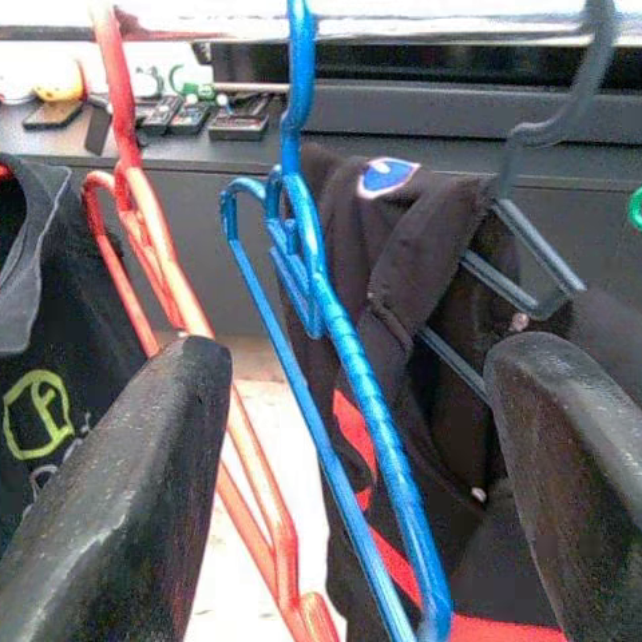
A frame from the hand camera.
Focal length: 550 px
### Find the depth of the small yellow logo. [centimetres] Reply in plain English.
The small yellow logo has a depth from the camera of 34.0 centimeters.

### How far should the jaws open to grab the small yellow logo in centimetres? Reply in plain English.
The real-world width of the small yellow logo is close to 4.2 centimeters.

